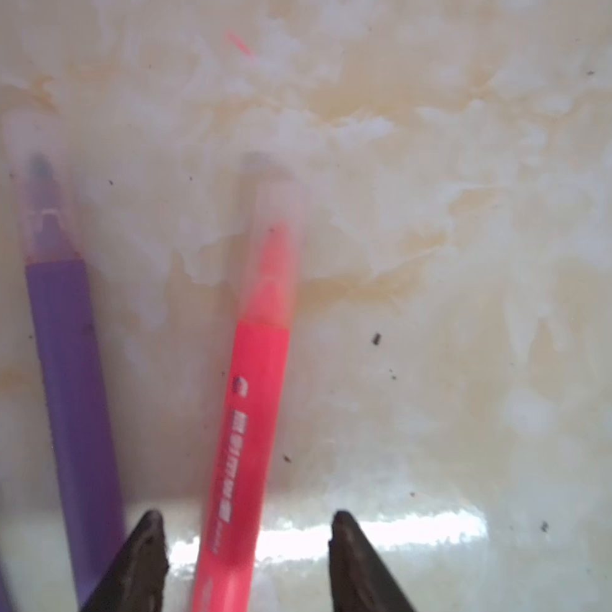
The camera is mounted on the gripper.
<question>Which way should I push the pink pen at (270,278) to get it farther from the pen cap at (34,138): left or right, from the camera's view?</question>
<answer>right</answer>
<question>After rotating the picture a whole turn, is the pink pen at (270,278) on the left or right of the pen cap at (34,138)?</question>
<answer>right</answer>
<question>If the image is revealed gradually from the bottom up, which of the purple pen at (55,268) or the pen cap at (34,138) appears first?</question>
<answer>the purple pen</answer>
